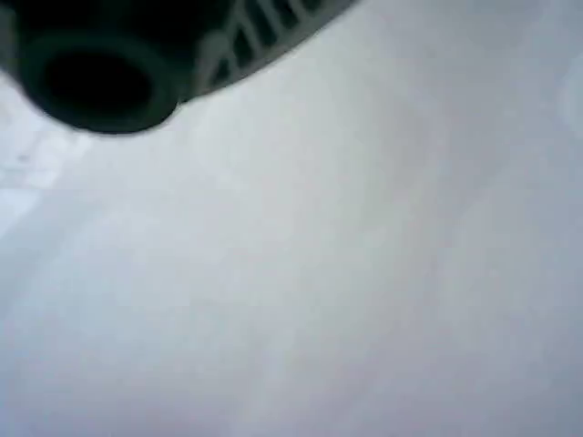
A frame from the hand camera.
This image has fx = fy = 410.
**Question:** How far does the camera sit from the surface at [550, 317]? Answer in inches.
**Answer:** 9.8 in

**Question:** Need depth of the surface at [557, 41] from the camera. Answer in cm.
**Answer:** 20.1 cm

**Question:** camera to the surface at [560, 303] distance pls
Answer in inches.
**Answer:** 9.7 in

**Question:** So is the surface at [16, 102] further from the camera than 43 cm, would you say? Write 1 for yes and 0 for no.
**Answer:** 0

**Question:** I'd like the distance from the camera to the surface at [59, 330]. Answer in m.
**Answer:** 0.254 m

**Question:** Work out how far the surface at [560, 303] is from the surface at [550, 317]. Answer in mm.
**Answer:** 10 mm

